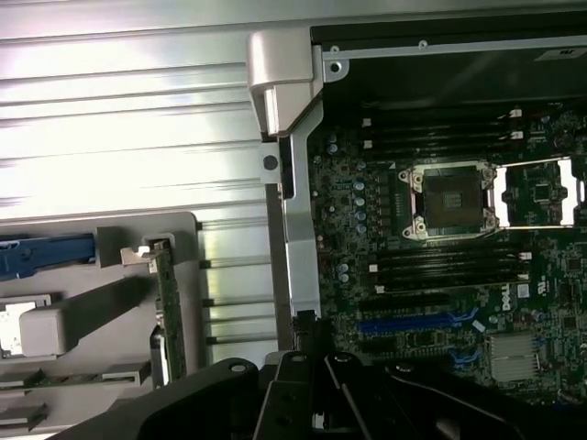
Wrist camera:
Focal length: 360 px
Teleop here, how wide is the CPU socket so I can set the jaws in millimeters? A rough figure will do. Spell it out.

eighty millimetres

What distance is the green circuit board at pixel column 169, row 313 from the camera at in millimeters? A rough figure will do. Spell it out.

three hundred one millimetres

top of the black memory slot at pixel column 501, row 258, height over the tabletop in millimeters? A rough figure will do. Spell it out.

twenty-five millimetres

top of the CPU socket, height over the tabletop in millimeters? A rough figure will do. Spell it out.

twenty-five millimetres

